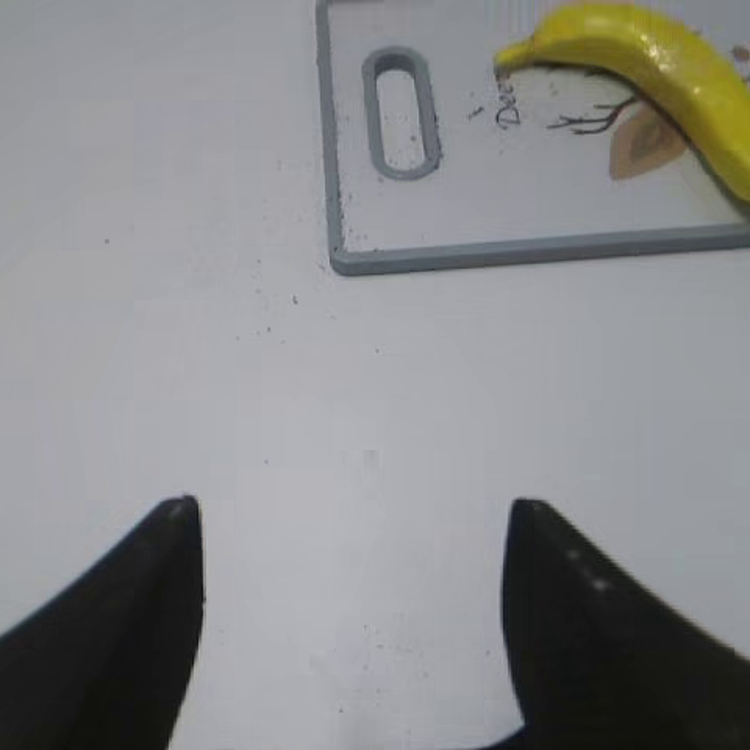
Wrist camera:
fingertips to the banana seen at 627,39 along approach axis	37.8 cm
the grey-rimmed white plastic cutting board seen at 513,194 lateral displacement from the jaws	9.5 cm to the right
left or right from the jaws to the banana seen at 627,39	right
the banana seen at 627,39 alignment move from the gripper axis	16.1 cm to the right, then 8.5 cm up
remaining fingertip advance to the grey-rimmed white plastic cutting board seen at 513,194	33.8 cm
